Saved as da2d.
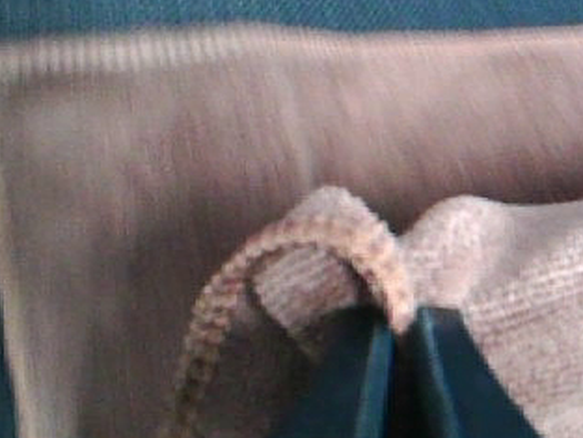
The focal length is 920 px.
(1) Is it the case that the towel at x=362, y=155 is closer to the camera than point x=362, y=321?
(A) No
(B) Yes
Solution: A
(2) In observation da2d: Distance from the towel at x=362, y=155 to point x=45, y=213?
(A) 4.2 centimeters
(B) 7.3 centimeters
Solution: B
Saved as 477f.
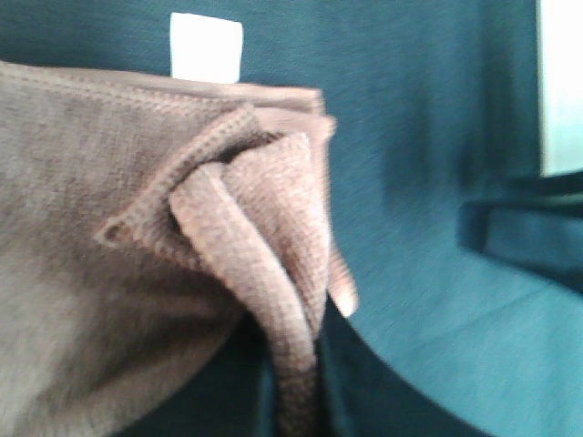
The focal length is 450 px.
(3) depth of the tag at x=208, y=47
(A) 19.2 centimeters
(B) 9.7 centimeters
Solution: A
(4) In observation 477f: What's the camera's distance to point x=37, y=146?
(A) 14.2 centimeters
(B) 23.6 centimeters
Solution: A
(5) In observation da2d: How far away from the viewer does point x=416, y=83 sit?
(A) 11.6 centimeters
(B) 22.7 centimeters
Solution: B
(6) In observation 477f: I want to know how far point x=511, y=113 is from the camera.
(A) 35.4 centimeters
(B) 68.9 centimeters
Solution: A
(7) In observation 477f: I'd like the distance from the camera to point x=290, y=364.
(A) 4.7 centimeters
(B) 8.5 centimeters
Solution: B
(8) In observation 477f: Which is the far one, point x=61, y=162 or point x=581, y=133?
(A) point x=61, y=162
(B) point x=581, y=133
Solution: B
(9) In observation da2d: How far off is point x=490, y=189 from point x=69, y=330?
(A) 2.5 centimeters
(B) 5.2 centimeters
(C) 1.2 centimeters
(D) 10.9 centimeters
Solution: D
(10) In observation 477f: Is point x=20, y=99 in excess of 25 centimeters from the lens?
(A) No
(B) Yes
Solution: A
